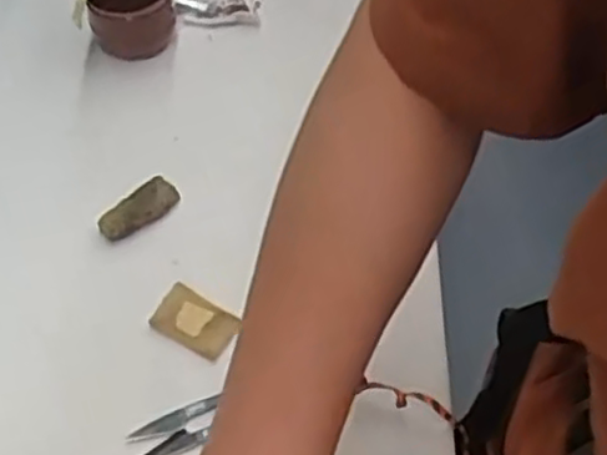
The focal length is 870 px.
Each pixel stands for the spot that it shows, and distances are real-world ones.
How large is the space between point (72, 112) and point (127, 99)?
0.129 feet

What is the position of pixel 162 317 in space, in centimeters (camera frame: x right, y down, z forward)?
(-8.2, 5.2, 50.8)

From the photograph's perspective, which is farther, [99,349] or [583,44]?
[99,349]

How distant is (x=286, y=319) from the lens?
1.112 feet

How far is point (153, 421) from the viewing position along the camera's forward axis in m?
0.475

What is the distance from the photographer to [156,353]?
0.501 metres

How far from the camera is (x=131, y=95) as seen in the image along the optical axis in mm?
629

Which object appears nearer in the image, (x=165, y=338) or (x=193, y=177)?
(x=165, y=338)

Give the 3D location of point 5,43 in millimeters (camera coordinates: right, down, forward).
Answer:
(-216, -133, 648)

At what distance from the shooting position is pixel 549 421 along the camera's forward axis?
381 mm

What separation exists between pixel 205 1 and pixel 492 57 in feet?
1.292

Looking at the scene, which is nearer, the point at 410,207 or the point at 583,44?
the point at 583,44

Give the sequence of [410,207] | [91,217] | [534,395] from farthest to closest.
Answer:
[91,217]
[534,395]
[410,207]

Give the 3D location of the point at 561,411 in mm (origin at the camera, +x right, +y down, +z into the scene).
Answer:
(114, 81, 377)

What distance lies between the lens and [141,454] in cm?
46.5

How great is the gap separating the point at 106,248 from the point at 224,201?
8.0 cm

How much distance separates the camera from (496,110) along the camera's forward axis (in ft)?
1.110

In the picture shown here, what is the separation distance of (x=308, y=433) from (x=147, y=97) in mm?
355

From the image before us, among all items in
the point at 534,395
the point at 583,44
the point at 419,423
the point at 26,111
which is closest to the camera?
the point at 583,44

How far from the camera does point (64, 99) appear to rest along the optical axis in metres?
0.620

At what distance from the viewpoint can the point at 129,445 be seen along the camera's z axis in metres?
0.468

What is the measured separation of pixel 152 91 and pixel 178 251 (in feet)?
0.474

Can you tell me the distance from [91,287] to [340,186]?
242mm
